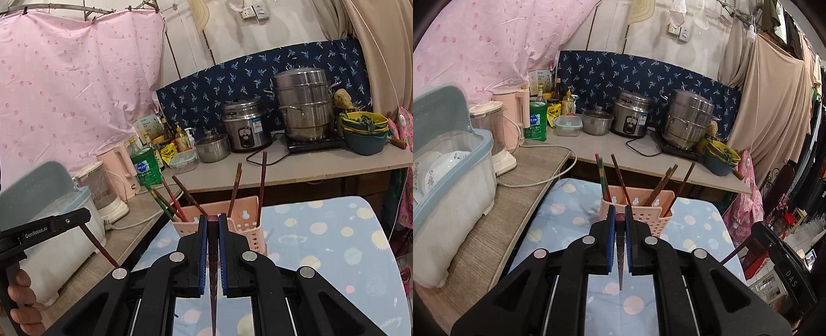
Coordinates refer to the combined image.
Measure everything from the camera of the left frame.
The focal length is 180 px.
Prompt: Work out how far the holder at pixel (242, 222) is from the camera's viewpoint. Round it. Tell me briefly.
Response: Roughly 41 centimetres from the viewpoint.

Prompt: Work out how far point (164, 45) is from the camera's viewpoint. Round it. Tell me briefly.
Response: Roughly 119 centimetres from the viewpoint.

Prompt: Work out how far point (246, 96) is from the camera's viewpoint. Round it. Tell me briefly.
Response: Roughly 109 centimetres from the viewpoint.

